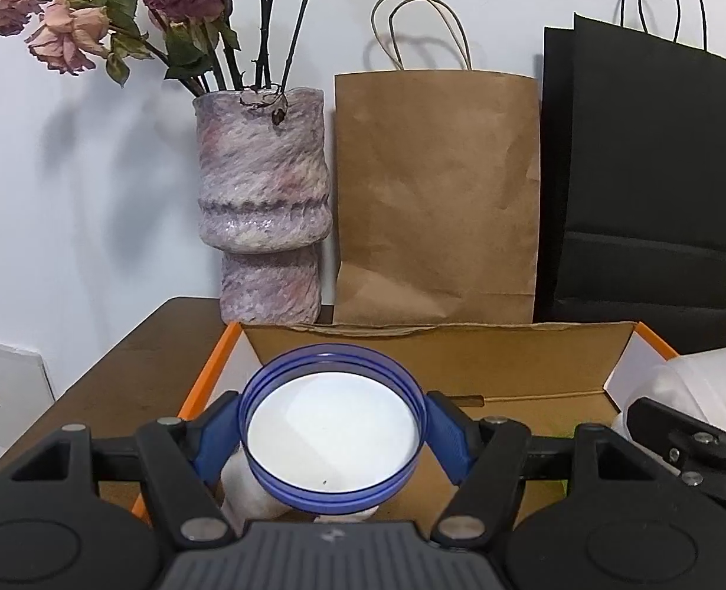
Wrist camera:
Prompt: Where along the depth axis is the spot at pixel (143, 103), counting from the camera?
(a) 37.6 inches
(b) 18.5 inches
Response: b

Prompt: Give me the range from the camera to the spot at pixel (10, 309).
(a) 17.5 inches
(b) 24.6 inches
Response: b

Prompt: am i right that the spot at pixel (178, 470) is further from camera than the spot at pixel (320, 395)
(a) Yes
(b) No
Response: b

Prompt: I need to know: is the spot at pixel (270, 200) over 7.5 inches from the camera?
(a) Yes
(b) No
Response: a

Prompt: Compare the depth of the spot at pixel (408, 426) and the spot at pixel (15, 293). Which is farther?
(a) the spot at pixel (408, 426)
(b) the spot at pixel (15, 293)
Response: b

